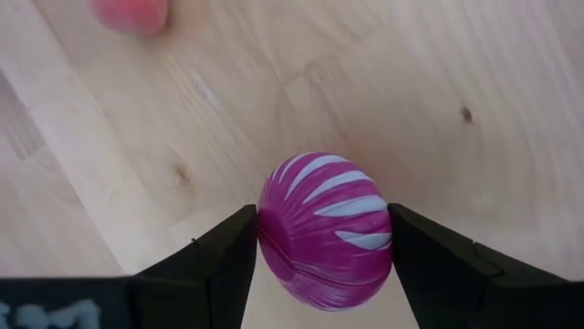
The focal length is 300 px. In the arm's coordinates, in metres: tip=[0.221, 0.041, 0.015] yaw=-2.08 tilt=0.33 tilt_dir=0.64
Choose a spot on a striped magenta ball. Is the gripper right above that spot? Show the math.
Striped magenta ball: at (326, 231)
Spot straight below the gripper: (320, 216)
Gap right in the image ≈ 0.006 m
Gap up in the image ≈ 0.004 m
Image right, in the arm's axes = (cos(yaw), sin(yaw)) = (cos(-2.08), sin(-2.08)) = (-0.487, -0.873)
Image up, in the arm's axes = (-sin(yaw), cos(yaw)) = (0.873, -0.487)
Move = gap right × image right + gap up × image up = 0.006 × (-0.487, -0.873) + 0.004 × (0.873, -0.487) = (0.001, -0.007) m
Goal = tip + move = (0.221, 0.041) + (0.001, -0.007) = (0.222, 0.034) m
Length of the move = √(0.001² + (-0.007)²) = 0.007 m
Lined up (within 0.02 m)? 0.007 < 0.02, so yes
